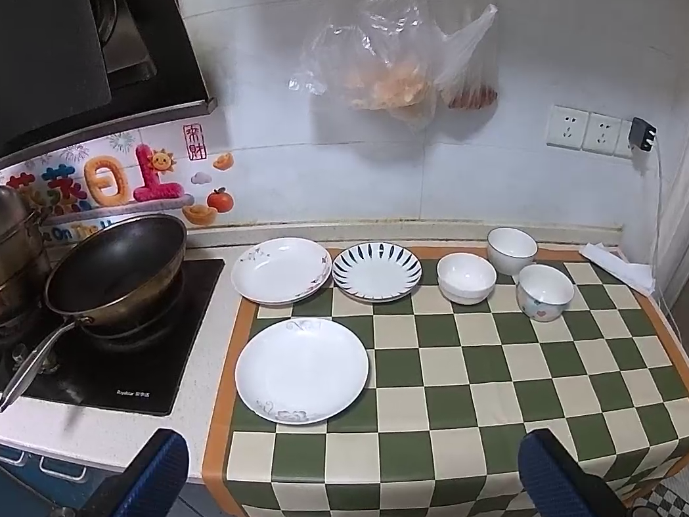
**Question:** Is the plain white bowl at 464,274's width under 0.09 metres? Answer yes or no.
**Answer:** no

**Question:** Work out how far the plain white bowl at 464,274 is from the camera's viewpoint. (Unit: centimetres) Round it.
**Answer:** about 75 centimetres

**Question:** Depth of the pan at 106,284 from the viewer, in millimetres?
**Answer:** about 718 millimetres

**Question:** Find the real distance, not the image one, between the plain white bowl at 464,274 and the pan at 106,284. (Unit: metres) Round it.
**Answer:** about 0.72 metres

